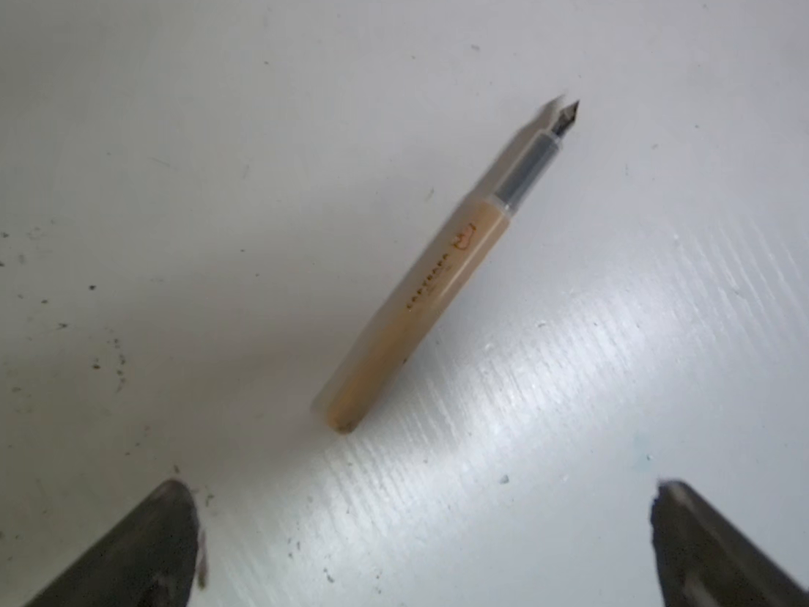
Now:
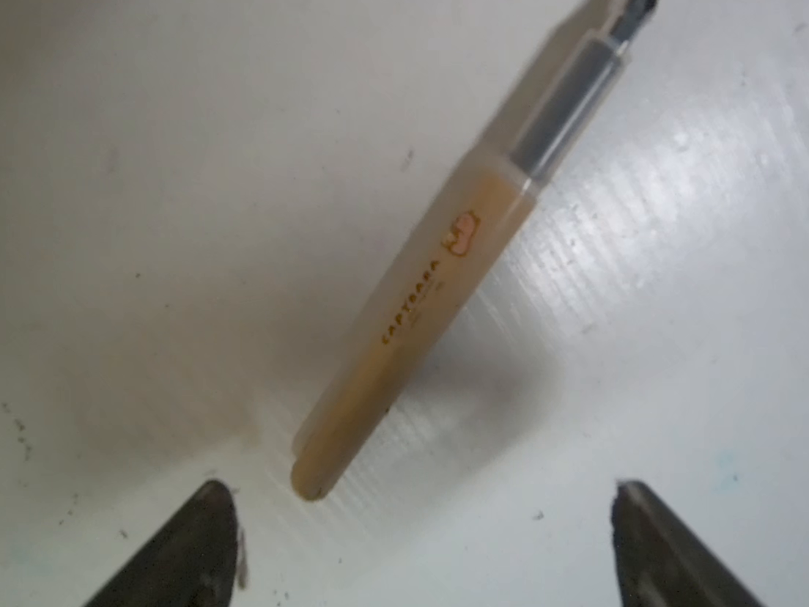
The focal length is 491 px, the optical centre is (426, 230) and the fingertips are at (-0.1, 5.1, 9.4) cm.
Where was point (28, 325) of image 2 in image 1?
[155, 278]
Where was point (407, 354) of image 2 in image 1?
[424, 316]
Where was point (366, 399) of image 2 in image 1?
[392, 349]
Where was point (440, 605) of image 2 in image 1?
[424, 565]
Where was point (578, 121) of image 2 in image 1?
[533, 176]
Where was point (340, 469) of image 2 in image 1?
[368, 405]
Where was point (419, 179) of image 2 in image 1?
[436, 208]
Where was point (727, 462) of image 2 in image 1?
[641, 444]
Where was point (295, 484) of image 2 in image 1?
[330, 416]
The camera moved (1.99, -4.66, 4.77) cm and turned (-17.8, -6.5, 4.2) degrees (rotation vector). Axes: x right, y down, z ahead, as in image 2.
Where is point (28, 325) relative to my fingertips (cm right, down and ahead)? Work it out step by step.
Match in image 1: (155, 278)
Lens distortion: small
Without the rotation = (155, 278) rotated by (17.8, 6.5, -4.2) degrees = (220, 142)
Parallax in x = 220 - 28 = 192 px
Pixels from centre = 220 - 426 = -206 px
Depth = (focal length * move right - pixels from centre * move ahead) / parallax = (491 * 1.99 - (-206) * 4.77) / 192 = (977.09 - (-982.62)) / 192 = 1959.71 / 192 = 10.2 cm
Right of the camera: about -8.3 cm
Down from the camera: about 1.8 cm
From the fingertips = (right, down, depth) - fingertips = (-8.3, 1.8, 10.2) - (-0.1, 5.1, 9.4) = (-8.2, -3.3, 0.8) cm
Between the fingers? no
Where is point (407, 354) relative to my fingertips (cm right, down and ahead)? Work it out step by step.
Match in image 1: (424, 316)
Lens distortion: small
Without the rotation = (424, 316) rotated by (17.8, 6.5, -4.2) degrees = (481, 160)
Parallax in y = 160 - 354 = -194 px
Pixels from centre = 160 - 230 = -70 px
Depth = (focal length * move down - pixels from centre * move ahead) / parallax = (491 * (-4.66) - (-70) * 4.77) / (-194) = (-2288.06 - (-333.9)) / (-194) = -1954.16 / (-194) = 10.1 cm
Right of the camera: about -0.4 cm
Down from the camera: about 2.4 cm
From the fingertips = (right, down, depth) - fingertips = (-0.4, 2.4, 10.1) - (-0.1, 5.1, 9.4) = (-0.3, -2.7, 0.7) cm
Between the fingers? no
